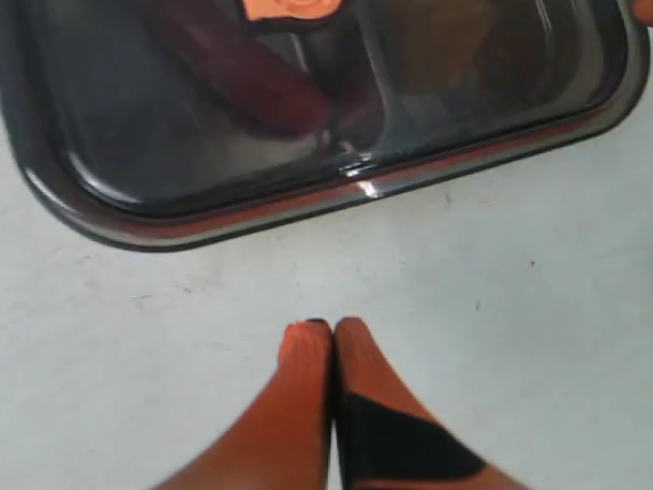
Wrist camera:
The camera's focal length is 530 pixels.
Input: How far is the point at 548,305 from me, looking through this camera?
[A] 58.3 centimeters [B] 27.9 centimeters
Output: B
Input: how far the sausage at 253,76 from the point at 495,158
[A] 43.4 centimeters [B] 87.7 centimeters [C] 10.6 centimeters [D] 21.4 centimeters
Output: C
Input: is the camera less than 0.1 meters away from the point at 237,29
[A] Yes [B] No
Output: B
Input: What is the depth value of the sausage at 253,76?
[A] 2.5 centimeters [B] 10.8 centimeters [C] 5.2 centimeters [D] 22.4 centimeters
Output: D
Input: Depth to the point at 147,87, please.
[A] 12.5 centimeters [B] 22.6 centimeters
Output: B
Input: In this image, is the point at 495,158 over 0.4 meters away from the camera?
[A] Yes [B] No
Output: B
